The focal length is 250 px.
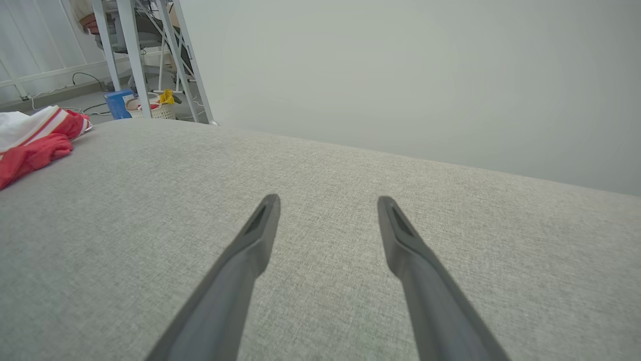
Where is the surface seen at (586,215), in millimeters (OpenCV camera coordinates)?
(221, 30, 192)

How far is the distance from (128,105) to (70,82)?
1609 mm

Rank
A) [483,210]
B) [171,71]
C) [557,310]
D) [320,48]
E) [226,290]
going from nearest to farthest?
[226,290] < [557,310] < [483,210] < [320,48] < [171,71]

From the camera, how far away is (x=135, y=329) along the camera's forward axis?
0.415ft

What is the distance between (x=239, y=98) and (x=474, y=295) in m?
0.67

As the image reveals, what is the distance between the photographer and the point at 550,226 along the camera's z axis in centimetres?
18.0

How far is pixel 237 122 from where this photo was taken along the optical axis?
0.71m

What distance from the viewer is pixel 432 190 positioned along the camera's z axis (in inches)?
8.89

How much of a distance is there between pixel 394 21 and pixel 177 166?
0.39 meters

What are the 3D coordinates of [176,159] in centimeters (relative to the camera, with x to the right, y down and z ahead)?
(-17.0, -2.4, 28.9)

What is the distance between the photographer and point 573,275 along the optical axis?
0.14m

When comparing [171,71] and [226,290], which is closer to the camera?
[226,290]

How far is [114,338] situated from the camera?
0.405 ft

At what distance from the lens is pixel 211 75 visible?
66.5cm

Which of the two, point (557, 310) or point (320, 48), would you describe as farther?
point (320, 48)

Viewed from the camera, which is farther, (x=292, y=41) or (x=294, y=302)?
(x=292, y=41)

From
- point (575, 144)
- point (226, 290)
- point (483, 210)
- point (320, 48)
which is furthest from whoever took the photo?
point (320, 48)

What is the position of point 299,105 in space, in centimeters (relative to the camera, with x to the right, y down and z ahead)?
(-4.5, -17.3, 57.2)

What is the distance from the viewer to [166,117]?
53.10 inches

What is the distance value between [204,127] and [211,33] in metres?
0.33

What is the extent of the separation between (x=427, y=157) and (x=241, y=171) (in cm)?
37.5

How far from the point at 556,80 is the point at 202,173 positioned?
48.4 centimetres

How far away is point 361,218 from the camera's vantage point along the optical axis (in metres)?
0.19
